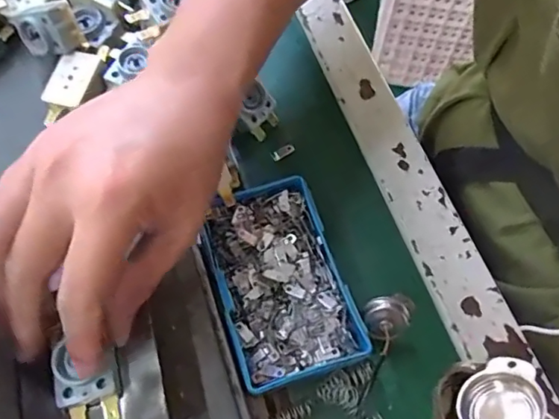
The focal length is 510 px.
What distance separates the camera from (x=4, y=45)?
341mm

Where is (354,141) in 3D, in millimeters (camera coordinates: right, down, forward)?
(51, -47, 355)

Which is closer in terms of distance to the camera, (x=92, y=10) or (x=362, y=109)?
(x=92, y=10)

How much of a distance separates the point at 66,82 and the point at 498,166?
28.2 cm

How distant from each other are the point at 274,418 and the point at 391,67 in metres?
1.01

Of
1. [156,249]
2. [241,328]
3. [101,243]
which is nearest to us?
[101,243]

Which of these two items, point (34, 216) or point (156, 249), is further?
point (156, 249)

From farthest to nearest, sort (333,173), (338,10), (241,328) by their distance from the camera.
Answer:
(338,10) > (333,173) > (241,328)

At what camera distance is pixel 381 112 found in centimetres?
36.4

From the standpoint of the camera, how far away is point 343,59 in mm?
381

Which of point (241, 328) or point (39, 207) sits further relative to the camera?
point (241, 328)

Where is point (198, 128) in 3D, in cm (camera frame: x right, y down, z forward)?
(-3.5, -3.5, 22.3)

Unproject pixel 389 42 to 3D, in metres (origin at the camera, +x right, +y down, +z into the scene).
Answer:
(0.234, -0.353, 1.095)

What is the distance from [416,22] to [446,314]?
874 millimetres

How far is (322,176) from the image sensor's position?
1.168 feet

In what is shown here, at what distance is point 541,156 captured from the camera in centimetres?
29.3

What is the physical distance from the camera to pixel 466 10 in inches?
39.29

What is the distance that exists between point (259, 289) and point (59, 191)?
14.0 cm

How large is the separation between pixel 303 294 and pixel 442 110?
0.20 meters

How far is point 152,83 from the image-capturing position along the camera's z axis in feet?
0.77

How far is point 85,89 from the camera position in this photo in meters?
0.31

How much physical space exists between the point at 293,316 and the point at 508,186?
16.4 cm

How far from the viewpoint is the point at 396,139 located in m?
0.36
